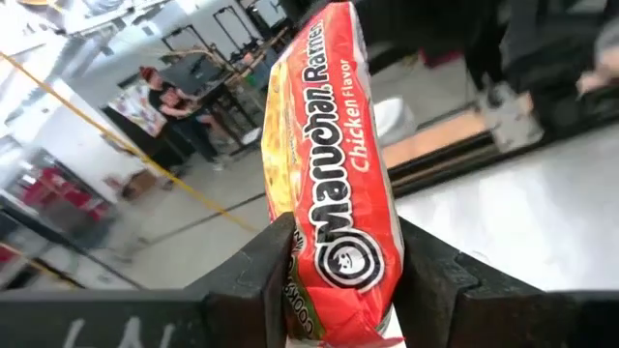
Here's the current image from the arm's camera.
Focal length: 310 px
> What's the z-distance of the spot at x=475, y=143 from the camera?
0.50 metres
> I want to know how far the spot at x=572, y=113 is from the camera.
0.41 metres
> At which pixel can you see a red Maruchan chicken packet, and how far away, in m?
x=334, y=184, 0.08 metres
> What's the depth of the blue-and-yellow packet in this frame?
not in the image
